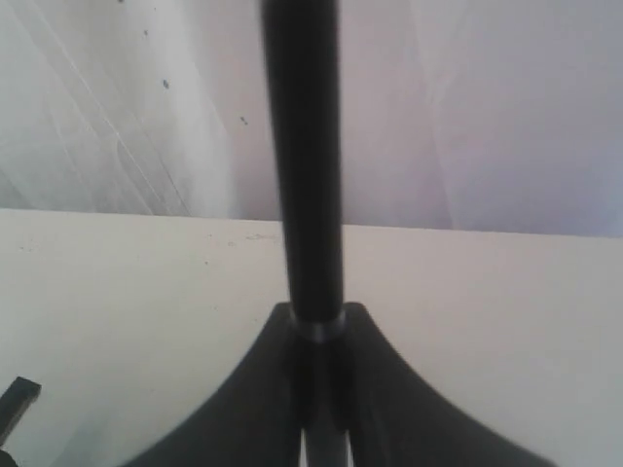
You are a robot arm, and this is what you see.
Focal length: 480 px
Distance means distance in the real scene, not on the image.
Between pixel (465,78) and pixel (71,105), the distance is 57 centimeters.
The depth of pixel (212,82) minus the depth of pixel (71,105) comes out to -15 centimeters.
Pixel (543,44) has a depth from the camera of 41 centimeters.
